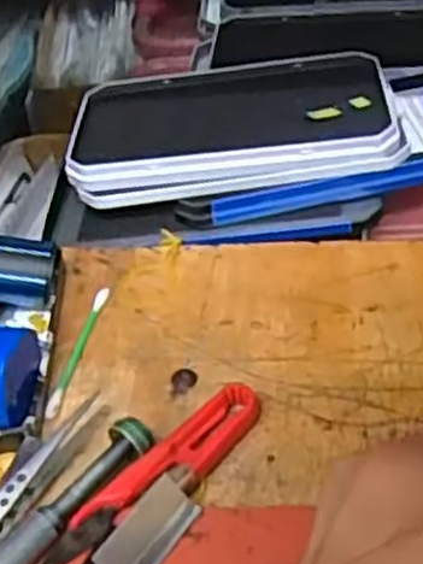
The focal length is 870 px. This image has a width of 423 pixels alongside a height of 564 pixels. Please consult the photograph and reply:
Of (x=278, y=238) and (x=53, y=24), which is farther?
(x=53, y=24)

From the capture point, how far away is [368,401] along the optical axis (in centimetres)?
36.1

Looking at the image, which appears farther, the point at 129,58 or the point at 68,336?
the point at 129,58

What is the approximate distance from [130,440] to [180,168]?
15.4 centimetres

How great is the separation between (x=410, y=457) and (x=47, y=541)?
0.169 meters

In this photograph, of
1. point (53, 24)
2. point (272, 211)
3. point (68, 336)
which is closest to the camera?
point (68, 336)

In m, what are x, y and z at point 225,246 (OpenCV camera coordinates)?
(0.007, -0.018, 0.427)

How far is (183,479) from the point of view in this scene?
333 mm

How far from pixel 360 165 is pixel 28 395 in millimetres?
196

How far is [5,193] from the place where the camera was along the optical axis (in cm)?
60.8

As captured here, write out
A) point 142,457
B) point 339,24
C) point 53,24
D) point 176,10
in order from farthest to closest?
point 53,24, point 176,10, point 339,24, point 142,457

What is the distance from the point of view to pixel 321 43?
0.584 m

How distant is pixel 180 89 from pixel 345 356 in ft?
0.682

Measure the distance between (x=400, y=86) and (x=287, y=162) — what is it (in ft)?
0.372

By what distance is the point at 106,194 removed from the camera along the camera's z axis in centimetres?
45.0

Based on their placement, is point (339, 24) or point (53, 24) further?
point (53, 24)

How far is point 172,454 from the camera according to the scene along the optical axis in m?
0.342

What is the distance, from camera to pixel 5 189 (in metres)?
0.609

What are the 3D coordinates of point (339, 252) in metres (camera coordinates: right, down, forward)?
(0.061, -0.014, 0.419)

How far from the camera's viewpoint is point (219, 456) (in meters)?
0.345

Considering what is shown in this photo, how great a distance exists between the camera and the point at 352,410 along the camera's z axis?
0.359 m

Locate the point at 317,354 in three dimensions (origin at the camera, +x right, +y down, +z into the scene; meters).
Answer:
(0.045, 0.030, 0.380)

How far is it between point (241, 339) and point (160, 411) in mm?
48
